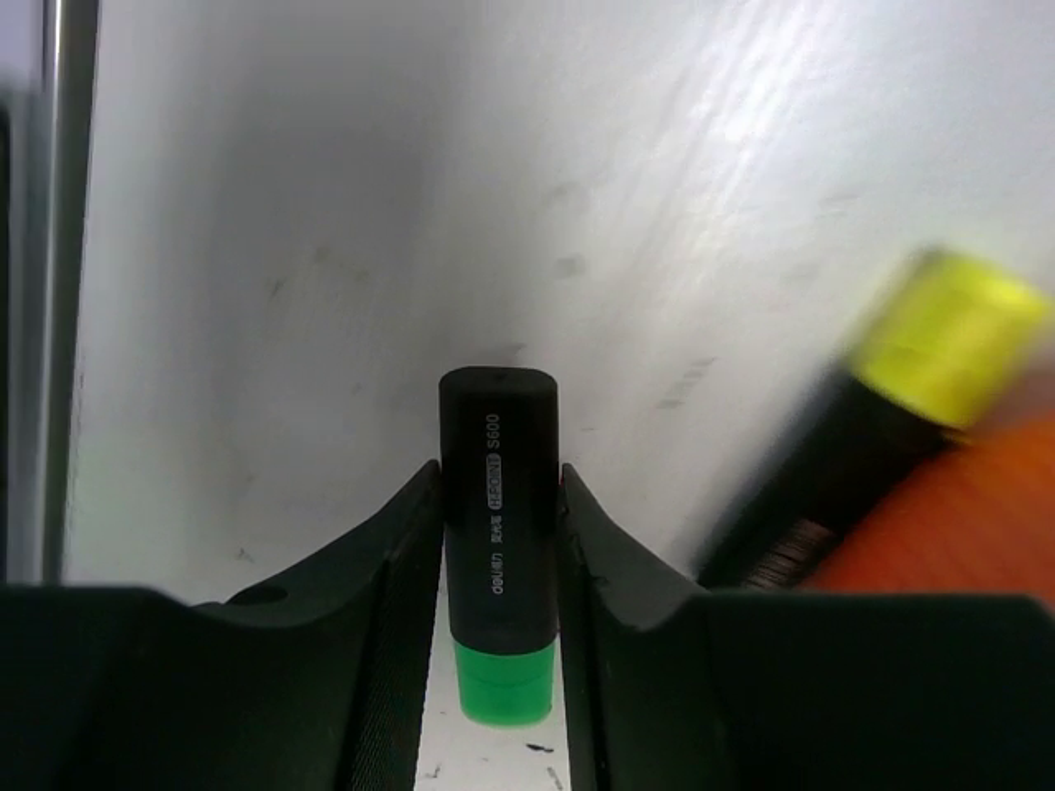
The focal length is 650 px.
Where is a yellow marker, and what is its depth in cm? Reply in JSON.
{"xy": [953, 335], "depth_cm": 13.6}
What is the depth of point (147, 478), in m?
0.17
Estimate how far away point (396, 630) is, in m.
0.09
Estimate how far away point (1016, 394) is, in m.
0.15
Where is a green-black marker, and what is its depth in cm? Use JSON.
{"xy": [498, 429], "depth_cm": 12.8}
